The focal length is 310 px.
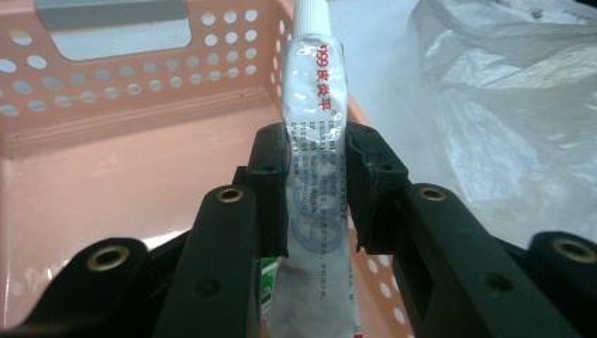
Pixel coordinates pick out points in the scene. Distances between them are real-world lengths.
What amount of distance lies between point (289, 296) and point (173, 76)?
19.6 cm

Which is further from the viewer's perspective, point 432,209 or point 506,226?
point 506,226

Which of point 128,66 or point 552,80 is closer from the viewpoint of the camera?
point 128,66

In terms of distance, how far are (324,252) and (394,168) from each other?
33 mm

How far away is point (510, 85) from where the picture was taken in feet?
1.068

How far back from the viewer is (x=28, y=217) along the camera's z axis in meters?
0.186

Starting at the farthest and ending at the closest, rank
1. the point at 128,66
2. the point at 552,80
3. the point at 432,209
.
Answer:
1. the point at 552,80
2. the point at 128,66
3. the point at 432,209

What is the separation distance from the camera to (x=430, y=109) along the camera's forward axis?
289 mm

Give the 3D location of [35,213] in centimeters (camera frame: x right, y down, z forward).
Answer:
(-16.3, 2.7, 18.8)

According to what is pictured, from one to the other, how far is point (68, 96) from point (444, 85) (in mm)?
323

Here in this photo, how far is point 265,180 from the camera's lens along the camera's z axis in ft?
0.260

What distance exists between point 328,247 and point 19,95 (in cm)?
22.5

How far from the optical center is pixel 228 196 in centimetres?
7.9

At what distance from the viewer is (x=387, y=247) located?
8.8 cm

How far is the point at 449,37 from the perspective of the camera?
34.4 cm

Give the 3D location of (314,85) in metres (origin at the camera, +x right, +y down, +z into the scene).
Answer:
(0.005, -0.026, 0.093)

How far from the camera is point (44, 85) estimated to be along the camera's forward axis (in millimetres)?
196

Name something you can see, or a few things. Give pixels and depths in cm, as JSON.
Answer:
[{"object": "white tube", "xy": [314, 141], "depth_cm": 9.5}]
